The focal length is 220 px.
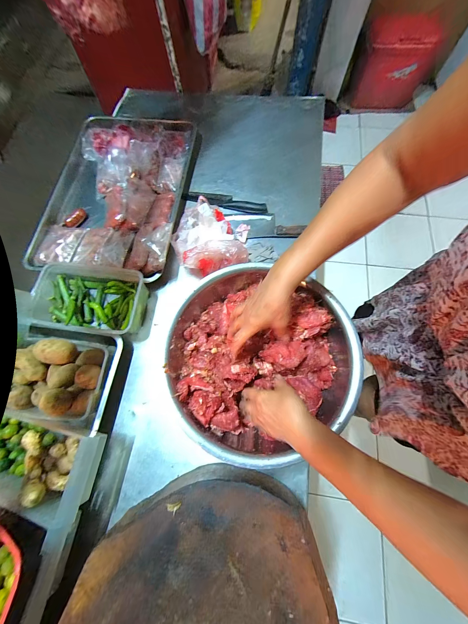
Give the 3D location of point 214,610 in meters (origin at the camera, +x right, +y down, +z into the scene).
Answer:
(-0.029, 0.444, 0.331)

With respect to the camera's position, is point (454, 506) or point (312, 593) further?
point (312, 593)

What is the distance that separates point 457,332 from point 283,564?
0.41m

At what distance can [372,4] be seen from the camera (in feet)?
4.17

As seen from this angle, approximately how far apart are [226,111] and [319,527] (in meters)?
1.79

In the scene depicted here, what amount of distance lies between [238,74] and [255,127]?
1617 millimetres

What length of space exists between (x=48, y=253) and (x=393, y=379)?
88.0 cm

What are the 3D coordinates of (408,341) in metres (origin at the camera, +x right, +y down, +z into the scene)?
(0.297, 0.050, 0.380)

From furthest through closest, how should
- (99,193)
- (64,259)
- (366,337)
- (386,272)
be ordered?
(386,272)
(99,193)
(64,259)
(366,337)

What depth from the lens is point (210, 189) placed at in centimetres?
69.2

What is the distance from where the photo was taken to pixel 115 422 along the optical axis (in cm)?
50.6

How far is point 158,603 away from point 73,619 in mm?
128

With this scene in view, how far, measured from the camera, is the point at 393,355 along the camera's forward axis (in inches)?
15.17

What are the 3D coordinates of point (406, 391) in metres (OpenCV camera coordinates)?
(0.302, 0.139, 0.390)

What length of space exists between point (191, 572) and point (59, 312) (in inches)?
23.12

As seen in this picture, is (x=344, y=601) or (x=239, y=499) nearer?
(x=239, y=499)

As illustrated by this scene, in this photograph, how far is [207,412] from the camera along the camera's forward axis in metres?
0.40

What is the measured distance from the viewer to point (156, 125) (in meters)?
0.72

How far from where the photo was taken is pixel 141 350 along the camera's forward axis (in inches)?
22.22

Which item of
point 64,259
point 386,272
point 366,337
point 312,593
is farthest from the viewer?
point 386,272

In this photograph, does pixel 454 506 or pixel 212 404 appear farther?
pixel 212 404

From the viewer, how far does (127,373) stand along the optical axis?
541 mm

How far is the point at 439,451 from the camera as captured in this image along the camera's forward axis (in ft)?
1.28
